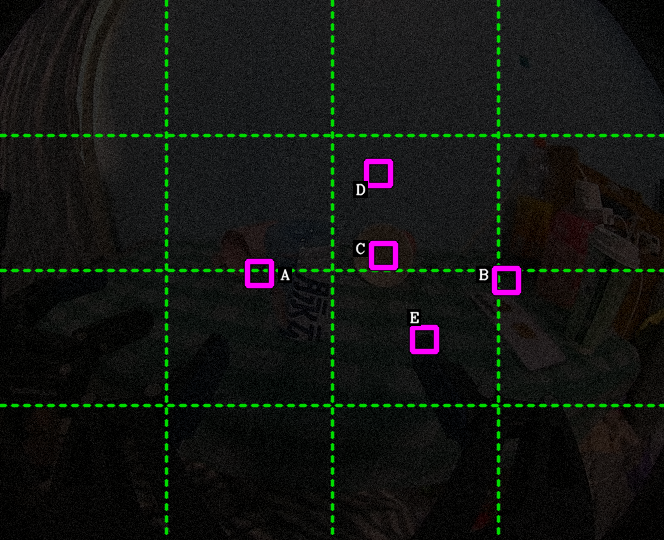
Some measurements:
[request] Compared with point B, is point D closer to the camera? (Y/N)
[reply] N
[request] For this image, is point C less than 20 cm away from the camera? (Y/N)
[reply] N
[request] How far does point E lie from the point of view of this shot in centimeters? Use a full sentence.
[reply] The estimated depth of point E from the camera is 10.4 cm.
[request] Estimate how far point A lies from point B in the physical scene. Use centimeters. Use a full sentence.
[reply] Measured in 3D, the distance from point B to point A is 41.2 cm.
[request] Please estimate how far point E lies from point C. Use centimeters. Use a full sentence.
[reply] The real-world distance between point E and point C is approximately 28.3 cm.
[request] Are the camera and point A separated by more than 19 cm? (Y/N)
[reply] Y
